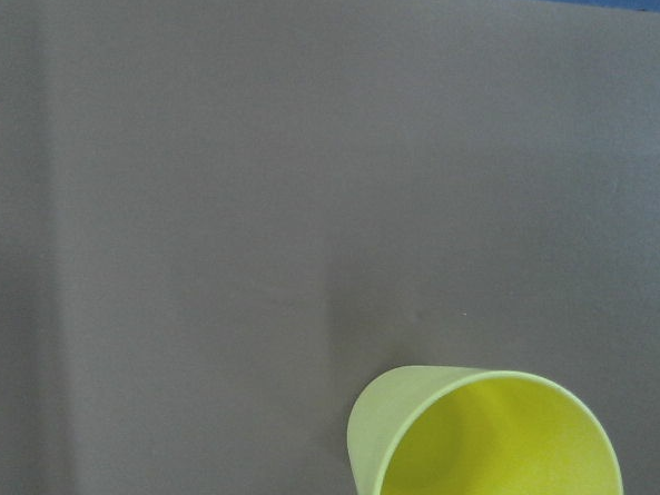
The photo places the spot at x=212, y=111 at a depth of 22.3 cm.
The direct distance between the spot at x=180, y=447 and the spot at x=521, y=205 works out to 18.5 cm.
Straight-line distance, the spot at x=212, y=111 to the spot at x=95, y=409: 13.2 cm.
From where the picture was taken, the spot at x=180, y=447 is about 20.9 cm away.
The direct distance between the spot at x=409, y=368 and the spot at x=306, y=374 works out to 4.3 cm.
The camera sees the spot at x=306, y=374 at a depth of 22.1 cm.
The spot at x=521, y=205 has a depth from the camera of 24.5 cm.
